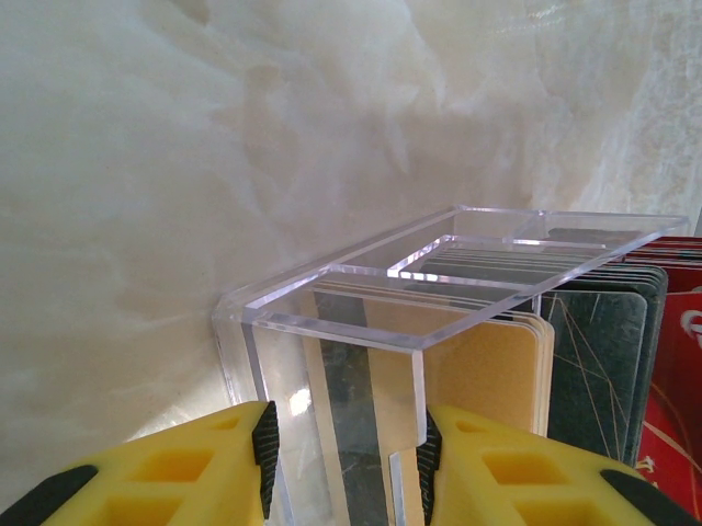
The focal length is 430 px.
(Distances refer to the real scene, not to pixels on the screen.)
The distance of the spot at column 102, row 357 from the spot at column 274, row 356 is about 3.8 centimeters.
The camera is separated from the spot at column 298, row 25 by 9.9 centimeters.
From the lens, the spot at column 102, row 357 is about 8.5 centimeters away.
